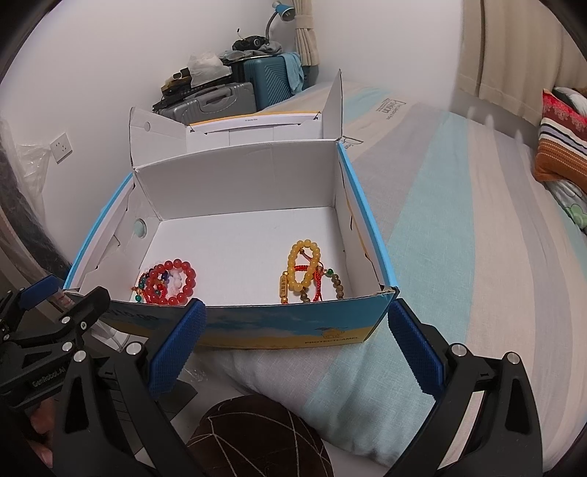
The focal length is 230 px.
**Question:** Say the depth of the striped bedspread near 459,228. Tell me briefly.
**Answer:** 0.331 m.

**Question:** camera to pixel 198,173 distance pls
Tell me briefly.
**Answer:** 0.313 m, roughly.

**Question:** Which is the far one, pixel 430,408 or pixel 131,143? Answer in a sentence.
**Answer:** The farther one is pixel 131,143.

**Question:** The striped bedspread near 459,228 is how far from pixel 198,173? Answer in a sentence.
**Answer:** I get 0.450 m.

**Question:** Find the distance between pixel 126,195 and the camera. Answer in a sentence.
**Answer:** It's roughly 0.274 m from the lens.

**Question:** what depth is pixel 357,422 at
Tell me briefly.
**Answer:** Around 0.163 m.

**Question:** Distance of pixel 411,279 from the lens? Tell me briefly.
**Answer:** 0.270 m, roughly.

